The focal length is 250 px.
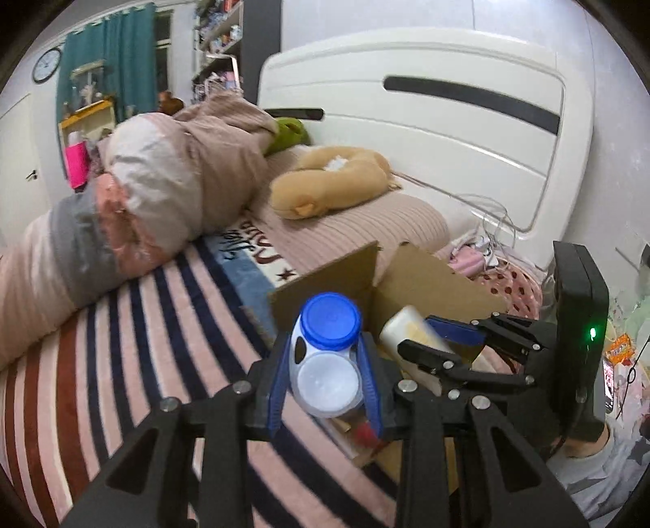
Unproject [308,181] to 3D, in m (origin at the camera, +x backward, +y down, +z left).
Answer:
(-0.486, -0.191, 0.033)

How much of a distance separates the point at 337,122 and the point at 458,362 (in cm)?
90.0

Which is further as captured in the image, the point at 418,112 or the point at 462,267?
the point at 418,112

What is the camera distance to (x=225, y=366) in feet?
1.085

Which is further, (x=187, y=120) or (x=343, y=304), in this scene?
(x=187, y=120)

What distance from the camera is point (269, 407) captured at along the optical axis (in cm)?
7.2

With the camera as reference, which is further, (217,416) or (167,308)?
(167,308)

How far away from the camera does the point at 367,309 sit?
12.55 inches

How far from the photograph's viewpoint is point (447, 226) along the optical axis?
45.6cm

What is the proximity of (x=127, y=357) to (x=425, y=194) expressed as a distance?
0.698m

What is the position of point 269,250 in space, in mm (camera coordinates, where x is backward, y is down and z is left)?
(-554, -55, 125)

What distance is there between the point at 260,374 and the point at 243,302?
369 mm

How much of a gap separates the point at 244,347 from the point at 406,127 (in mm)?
696

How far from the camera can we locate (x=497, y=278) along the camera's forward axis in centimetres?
44.2

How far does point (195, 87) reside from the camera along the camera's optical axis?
176.0cm

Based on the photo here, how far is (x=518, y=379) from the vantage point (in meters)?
0.114

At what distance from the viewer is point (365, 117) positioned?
2.286ft

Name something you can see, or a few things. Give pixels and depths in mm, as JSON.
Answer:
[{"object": "blue-capped container", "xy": [327, 353], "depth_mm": 105}]
